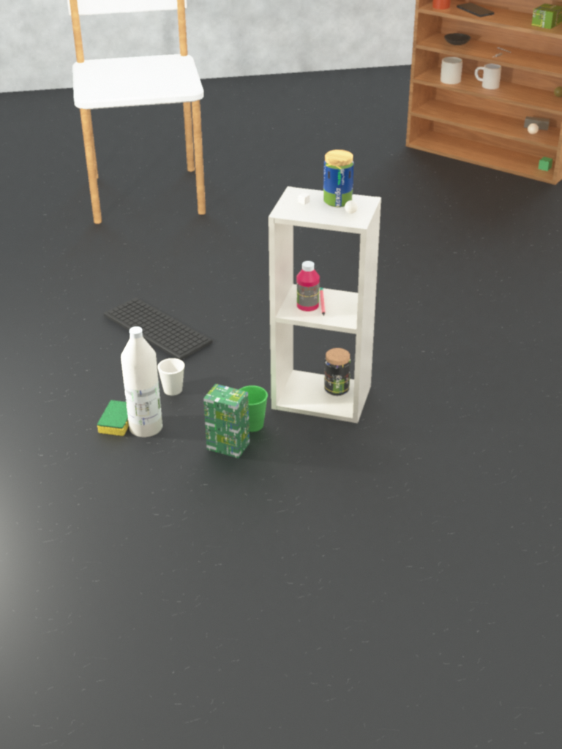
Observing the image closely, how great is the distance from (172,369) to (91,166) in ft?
3.49

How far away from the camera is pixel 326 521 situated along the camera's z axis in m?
2.49

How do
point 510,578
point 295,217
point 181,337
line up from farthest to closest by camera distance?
1. point 181,337
2. point 295,217
3. point 510,578

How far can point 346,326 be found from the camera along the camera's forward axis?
263.5cm

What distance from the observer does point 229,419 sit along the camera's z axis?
8.583ft

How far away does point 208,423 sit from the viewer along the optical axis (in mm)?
2655

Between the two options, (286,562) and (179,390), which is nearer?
(286,562)

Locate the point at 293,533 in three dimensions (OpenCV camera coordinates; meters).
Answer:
(0.030, 0.378, 2.456)

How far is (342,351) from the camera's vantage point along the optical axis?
2.84 metres

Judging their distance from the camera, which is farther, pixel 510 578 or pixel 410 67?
pixel 410 67

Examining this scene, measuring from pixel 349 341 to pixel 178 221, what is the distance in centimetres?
97.3

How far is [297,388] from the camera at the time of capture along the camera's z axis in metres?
2.90

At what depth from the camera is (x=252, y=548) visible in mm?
2416

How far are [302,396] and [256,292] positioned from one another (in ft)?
1.96

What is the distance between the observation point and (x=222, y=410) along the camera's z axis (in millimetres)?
2610

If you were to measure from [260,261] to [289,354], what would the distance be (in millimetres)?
705

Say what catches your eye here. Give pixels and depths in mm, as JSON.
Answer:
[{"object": "sponge", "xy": [114, 419], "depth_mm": 2767}, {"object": "bottle", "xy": [141, 385], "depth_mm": 2656}]

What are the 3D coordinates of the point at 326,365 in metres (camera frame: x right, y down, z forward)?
(0.125, -0.025, 2.826)
